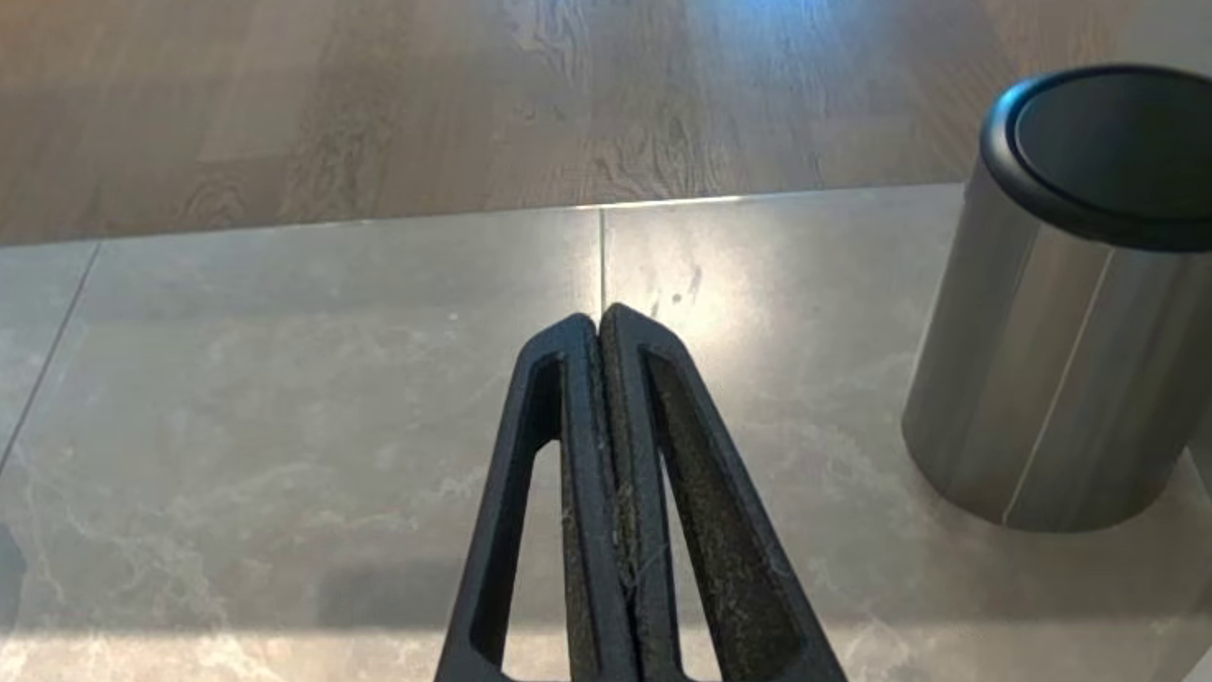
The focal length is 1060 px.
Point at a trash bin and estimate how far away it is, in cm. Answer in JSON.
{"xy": [1143, 182], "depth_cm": 68.8}
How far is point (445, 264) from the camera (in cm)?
113.4
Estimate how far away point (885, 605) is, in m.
0.824
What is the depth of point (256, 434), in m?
1.017
